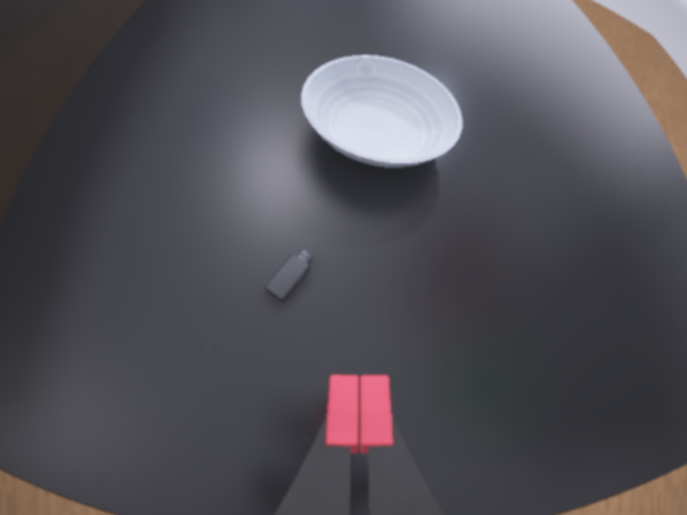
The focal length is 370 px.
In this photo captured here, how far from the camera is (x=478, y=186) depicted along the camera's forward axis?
10.33 inches

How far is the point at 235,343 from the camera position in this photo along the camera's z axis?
19.5cm

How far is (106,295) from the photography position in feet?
0.642

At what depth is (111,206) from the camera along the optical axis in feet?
0.726

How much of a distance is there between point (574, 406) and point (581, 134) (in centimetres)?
28.0

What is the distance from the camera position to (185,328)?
19.5cm

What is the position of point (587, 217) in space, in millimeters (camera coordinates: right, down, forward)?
(211, -36, 267)

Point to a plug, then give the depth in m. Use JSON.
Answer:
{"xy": [289, 275], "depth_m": 0.208}

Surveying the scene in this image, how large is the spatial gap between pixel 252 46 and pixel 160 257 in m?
0.226

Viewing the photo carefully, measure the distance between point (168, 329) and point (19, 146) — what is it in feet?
1.585

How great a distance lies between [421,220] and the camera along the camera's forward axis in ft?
0.796

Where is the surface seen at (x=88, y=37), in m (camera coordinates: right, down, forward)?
(-0.480, -0.407, 0.482)

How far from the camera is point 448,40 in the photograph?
353 mm

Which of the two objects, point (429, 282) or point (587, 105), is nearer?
point (429, 282)

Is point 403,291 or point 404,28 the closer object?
point 403,291

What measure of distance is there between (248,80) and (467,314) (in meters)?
0.256

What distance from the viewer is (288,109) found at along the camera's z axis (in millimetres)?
273

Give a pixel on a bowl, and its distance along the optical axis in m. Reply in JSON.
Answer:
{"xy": [381, 111], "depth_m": 0.279}

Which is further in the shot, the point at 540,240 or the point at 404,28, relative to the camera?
the point at 404,28
